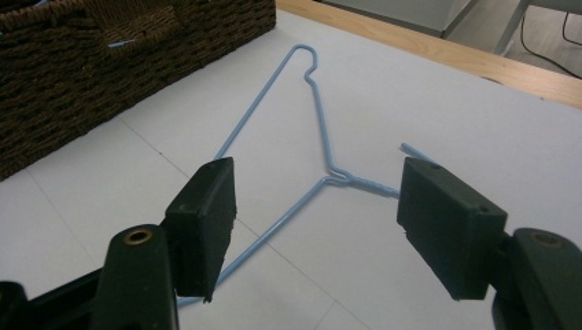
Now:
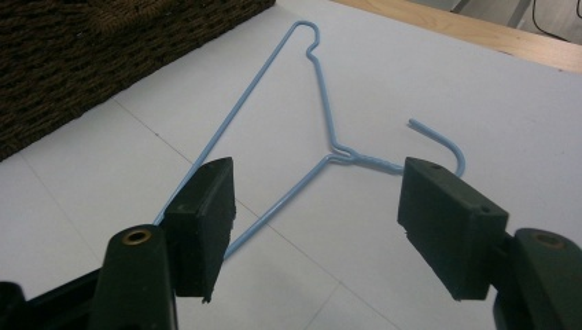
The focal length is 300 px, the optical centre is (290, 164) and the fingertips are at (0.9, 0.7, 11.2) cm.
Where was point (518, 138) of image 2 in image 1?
[503, 163]
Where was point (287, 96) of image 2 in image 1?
[286, 119]
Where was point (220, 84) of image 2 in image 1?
[221, 105]
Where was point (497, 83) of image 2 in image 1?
[484, 109]
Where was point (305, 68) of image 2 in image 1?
[303, 91]
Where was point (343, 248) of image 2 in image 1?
[340, 267]
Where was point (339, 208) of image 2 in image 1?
[336, 228]
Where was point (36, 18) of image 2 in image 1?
[50, 43]
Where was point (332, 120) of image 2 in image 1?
[329, 142]
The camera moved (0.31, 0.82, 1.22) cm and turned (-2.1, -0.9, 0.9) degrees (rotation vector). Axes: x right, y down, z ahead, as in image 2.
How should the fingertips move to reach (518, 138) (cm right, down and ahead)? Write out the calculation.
In image 1: (503, 163)
Lens distortion: small, but the shift is too small to rely on once the turn is undone
Estimated depth: about 23.9 cm
Right of the camera: about 18.4 cm
Down from the camera: about -2.1 cm
Offset = (right, down, depth) - fingertips = (18.4, -2.1, 23.9) - (0.9, 0.7, 11.2) = (17.5, -2.8, 12.7) cm
If I closed now, would that point be between the fingertips? no
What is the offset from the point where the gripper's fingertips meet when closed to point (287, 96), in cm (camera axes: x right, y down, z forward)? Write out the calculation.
In image 1: (286, 119)
Lens distortion: small, but the shift is too small to rely on once the turn is undone
Estimated depth: about 28.8 cm
Right of the camera = (x - centre x) * depth / focal length = (287 - 290) * 28.8 / 300 = -0.3 cm
Down from the camera = (y - centre y) * depth / focal length = (96 - 164) * 28.8 / 300 = -6.5 cm
Offset = (right, down, depth) - fingertips = (-0.3, -6.5, 28.8) - (0.9, 0.7, 11.2) = (-1.2, -7.2, 17.6) cm
If I closed now, would that point be between the fingertips? no
